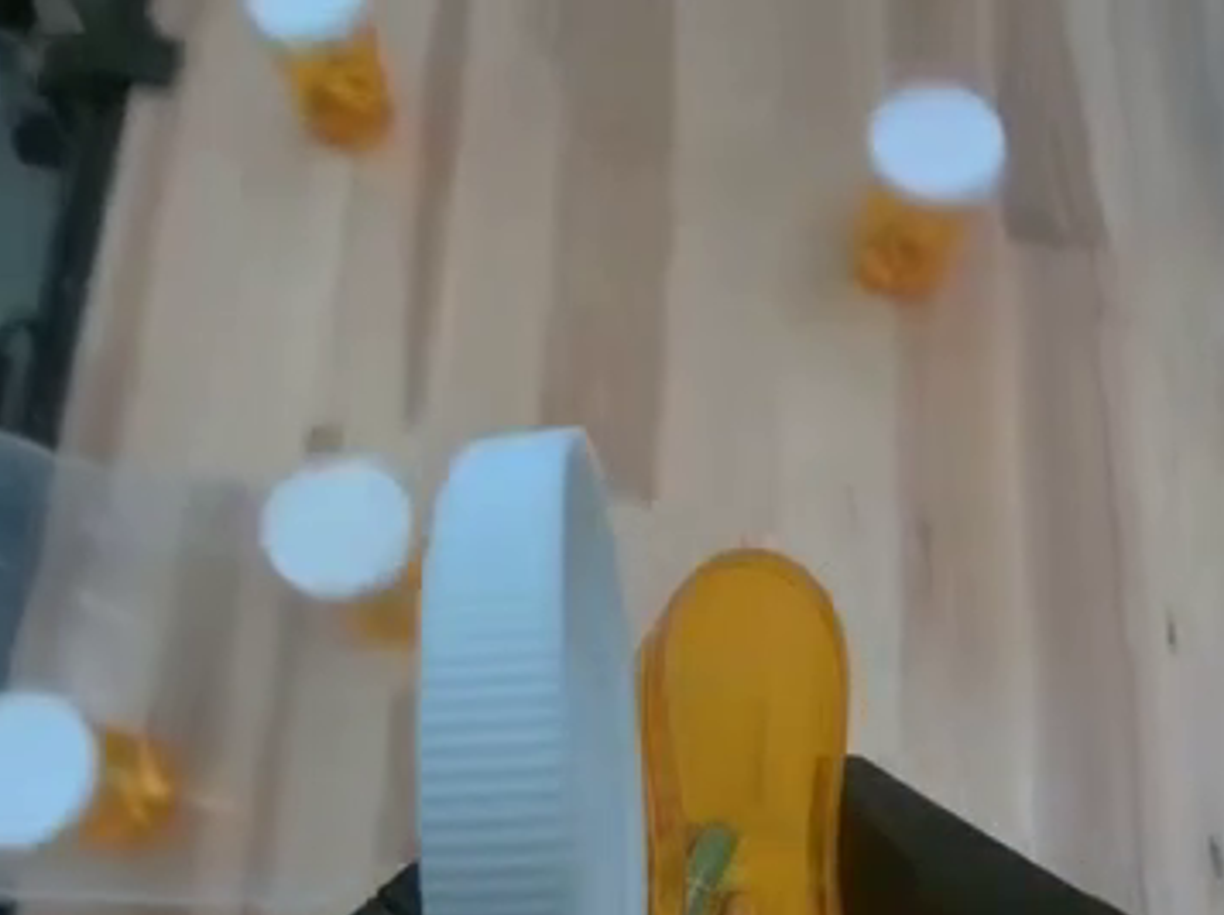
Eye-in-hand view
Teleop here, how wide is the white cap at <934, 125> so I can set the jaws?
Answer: About 1.7 inches.
